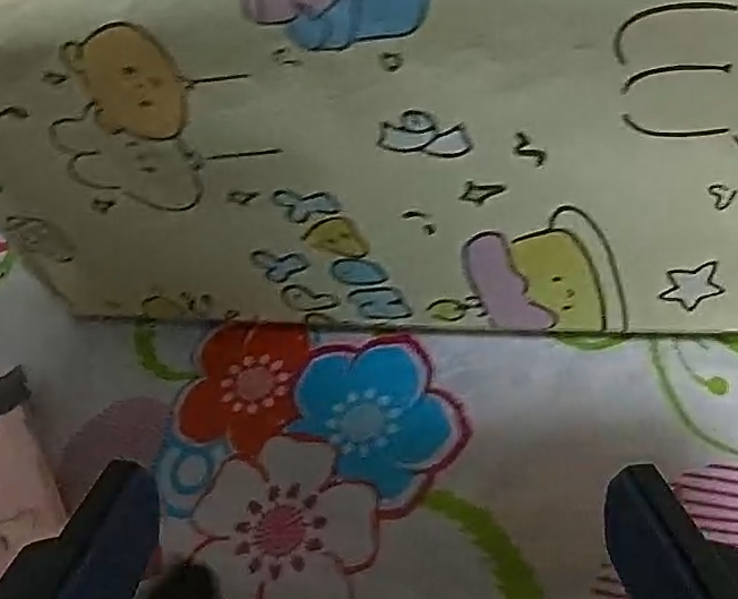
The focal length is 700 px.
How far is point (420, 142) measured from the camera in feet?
0.376

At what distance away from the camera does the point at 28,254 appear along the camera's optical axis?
156 millimetres

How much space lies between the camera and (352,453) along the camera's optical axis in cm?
14.6

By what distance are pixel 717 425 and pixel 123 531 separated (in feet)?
0.390

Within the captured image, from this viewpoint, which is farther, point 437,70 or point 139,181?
point 139,181

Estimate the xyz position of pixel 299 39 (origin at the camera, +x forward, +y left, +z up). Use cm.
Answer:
(10.0, 1.1, 3.9)

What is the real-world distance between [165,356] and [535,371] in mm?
90

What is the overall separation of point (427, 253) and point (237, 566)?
7.4 centimetres

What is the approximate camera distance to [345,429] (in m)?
0.150

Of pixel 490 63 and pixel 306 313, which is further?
pixel 306 313

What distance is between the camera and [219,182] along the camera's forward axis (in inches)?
5.03

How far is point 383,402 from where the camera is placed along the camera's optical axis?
0.153 meters

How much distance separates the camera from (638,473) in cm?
10.5

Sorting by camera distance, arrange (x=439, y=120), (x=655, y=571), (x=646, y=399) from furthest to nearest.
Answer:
(x=646, y=399), (x=439, y=120), (x=655, y=571)

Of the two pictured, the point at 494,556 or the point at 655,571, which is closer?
the point at 655,571

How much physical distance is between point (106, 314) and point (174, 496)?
55mm

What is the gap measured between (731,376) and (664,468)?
1.17 inches

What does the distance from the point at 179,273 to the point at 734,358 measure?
0.421ft

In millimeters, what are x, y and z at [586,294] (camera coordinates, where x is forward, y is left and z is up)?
(138, -45, 1)

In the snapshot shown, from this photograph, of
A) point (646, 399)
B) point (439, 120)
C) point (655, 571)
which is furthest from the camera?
point (646, 399)

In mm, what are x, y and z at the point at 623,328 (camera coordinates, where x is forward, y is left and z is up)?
(145, -55, -7)

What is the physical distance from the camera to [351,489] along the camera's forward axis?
0.140 m

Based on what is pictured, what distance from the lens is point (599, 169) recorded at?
11.3 centimetres
